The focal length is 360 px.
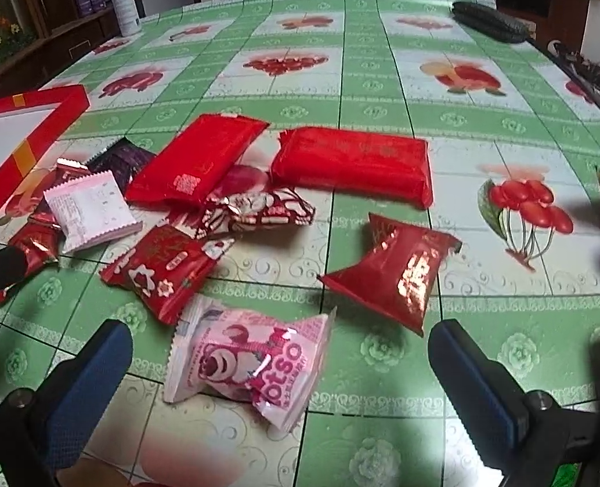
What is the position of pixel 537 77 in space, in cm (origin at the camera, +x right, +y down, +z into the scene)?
(29.4, -19.4, 33.0)

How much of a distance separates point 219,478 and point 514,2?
195.9 cm

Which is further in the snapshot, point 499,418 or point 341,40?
point 341,40

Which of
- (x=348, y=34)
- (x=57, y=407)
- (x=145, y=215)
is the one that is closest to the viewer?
(x=57, y=407)

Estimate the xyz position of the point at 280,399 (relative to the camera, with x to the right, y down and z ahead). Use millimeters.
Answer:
(-7, 59, 125)

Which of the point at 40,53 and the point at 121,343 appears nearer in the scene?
the point at 121,343

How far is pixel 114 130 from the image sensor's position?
1.001 feet

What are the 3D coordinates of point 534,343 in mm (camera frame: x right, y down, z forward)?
(116, 51, 143)

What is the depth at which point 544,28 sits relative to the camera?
1.245 m

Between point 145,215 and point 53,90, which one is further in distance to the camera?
point 53,90

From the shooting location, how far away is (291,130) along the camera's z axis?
0.254m

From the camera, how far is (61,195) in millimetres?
207

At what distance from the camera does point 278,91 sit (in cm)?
31.8

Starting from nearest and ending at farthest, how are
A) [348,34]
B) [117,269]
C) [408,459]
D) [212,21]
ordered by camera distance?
1. [408,459]
2. [117,269]
3. [348,34]
4. [212,21]

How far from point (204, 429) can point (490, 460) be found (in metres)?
0.113

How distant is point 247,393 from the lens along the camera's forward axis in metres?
0.128

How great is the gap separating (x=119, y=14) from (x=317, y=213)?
0.670m

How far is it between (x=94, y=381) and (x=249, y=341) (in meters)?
0.063

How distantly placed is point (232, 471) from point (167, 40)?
608 mm

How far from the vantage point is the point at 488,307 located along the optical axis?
0.160 m

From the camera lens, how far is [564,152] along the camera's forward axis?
234 millimetres

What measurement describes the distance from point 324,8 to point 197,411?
642 mm

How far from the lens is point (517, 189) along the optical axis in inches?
8.32
